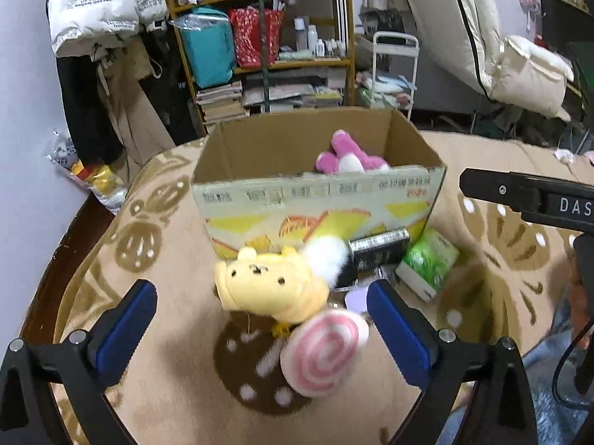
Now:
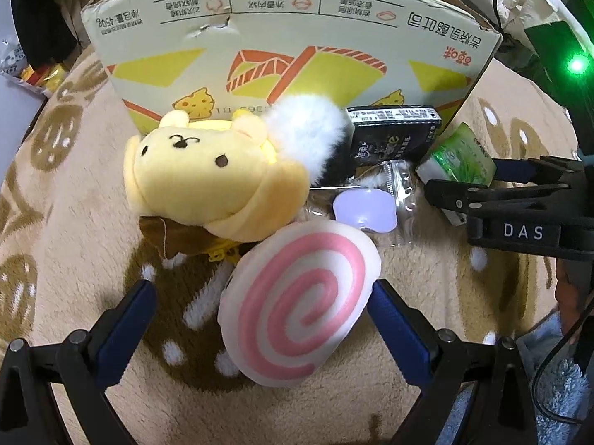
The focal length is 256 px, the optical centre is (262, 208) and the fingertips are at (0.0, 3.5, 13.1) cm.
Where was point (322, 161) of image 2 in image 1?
[336, 277]
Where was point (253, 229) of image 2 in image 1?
[299, 316]
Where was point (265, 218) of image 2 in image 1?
[305, 310]
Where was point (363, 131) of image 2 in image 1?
[359, 255]
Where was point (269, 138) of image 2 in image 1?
[306, 267]
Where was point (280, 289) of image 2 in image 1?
[314, 343]
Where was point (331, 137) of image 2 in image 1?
[341, 261]
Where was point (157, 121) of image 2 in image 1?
[235, 253]
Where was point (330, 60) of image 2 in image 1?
[337, 216]
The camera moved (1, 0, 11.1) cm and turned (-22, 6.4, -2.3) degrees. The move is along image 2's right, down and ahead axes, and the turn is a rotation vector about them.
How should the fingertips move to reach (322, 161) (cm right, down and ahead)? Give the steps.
Match in image 1: (336, 277)
Lens distortion: too large to triangulate
Depth by eye ≈ 13.1 cm
Right of the camera ≈ 3.2 cm
Down from the camera ≈ -2.5 cm
Offset = (right, down, depth) − fingertips = (3.2, -2.5, 13.1) − (0.0, 3.5, 13.1) = (3.2, -6.0, 0.0) cm
Between the fingers? no
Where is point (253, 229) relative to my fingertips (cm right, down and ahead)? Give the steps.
Match in image 1: (299, 316)
Lens distortion: too large to triangulate
Depth by eye ≈ 12.0 cm
Right of the camera = (x − centre x) × depth / focal length = (253 − 262) × 12.0 / 256 = -0.4 cm
Down from the camera = (y − centre y) × depth / focal length = (229 − 208) × 12.0 / 256 = 1.0 cm
Offset = (right, down, depth) − fingertips = (-0.4, 1.0, 12.0) − (0.0, 3.5, 13.1) = (-0.4, -2.5, -1.1) cm
Between the fingers? no
